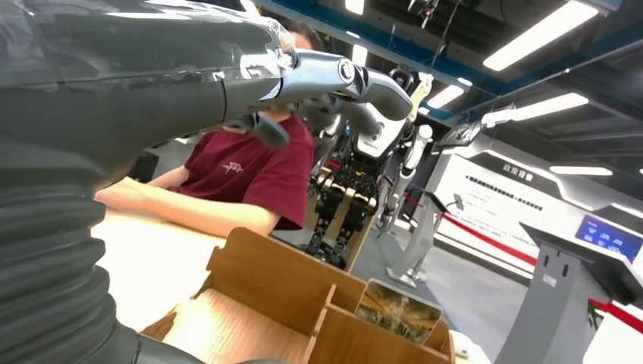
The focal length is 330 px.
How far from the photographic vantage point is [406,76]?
2.008 m
